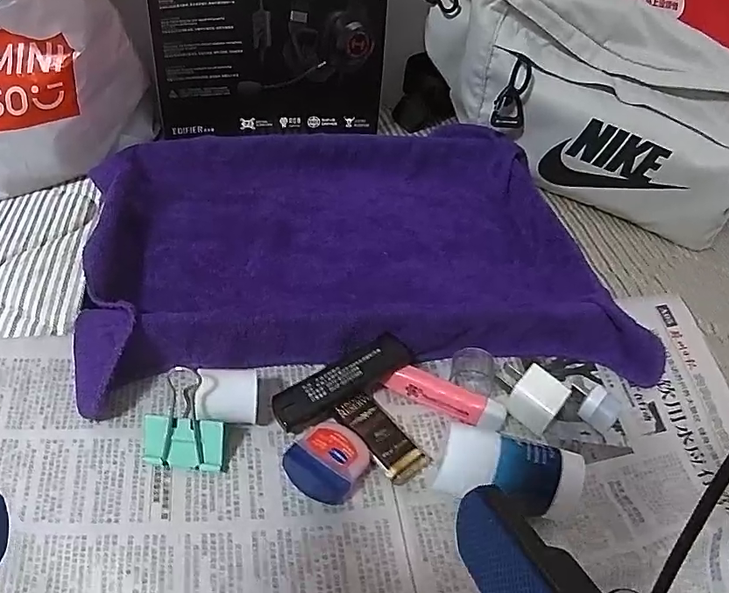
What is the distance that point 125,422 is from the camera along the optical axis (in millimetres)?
266

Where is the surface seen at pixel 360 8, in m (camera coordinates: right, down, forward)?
(0.009, -0.253, 0.429)

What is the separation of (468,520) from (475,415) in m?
0.181

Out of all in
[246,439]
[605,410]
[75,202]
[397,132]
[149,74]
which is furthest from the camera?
[397,132]

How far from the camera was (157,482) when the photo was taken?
24.4 centimetres

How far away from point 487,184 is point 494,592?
0.401 m

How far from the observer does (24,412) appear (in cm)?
25.6

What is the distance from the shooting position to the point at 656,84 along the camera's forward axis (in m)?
0.411

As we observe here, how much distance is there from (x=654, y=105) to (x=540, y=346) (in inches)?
10.32

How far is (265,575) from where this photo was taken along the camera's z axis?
0.713 ft

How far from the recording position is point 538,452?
0.248 metres

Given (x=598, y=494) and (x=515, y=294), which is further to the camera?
(x=515, y=294)

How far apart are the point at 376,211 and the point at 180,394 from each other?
0.705ft

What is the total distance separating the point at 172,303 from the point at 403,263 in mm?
161

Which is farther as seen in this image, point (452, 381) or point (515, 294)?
point (515, 294)

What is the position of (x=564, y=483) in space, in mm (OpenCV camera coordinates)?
(102, 87, 239)

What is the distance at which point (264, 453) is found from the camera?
266 millimetres

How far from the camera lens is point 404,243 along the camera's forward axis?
1.305 feet

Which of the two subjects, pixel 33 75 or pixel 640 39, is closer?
pixel 33 75

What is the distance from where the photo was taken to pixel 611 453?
0.292m

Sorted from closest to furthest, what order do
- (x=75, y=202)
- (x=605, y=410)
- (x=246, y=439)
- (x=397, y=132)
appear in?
(x=246, y=439), (x=605, y=410), (x=75, y=202), (x=397, y=132)

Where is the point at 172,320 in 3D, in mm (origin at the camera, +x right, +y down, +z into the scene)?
(-103, 13, 276)

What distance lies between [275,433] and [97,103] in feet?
1.007
